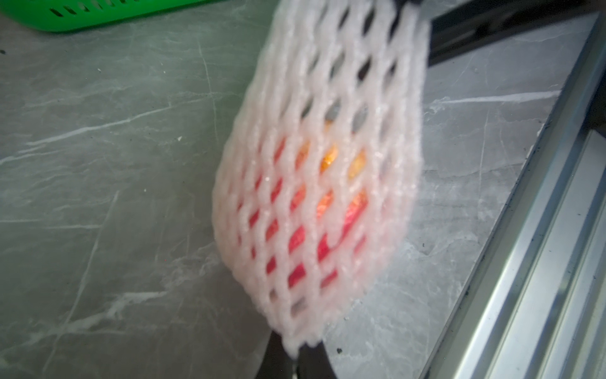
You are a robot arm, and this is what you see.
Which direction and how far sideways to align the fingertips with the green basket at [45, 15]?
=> 15 centimeters left
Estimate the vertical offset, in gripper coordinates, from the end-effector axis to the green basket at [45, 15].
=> 12 centimeters up
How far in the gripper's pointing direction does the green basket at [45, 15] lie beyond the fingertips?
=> 9 centimeters
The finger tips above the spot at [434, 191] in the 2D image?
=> no
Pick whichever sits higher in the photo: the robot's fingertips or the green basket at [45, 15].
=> the green basket at [45, 15]
